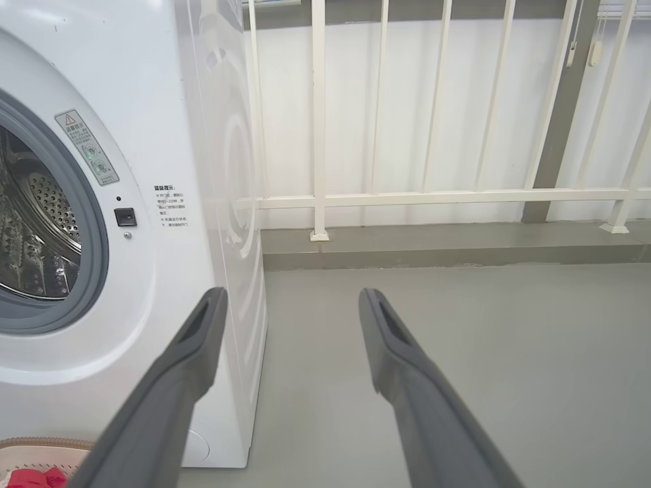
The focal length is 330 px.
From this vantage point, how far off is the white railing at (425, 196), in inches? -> It's roughly 52 in from the lens.
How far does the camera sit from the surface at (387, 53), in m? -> Roughly 1.20 m.
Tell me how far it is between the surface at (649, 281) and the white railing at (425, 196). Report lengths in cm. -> 75 cm
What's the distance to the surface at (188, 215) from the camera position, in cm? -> That's 34 cm.
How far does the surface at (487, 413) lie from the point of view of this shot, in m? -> 0.66 m.
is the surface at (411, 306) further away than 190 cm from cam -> Nope
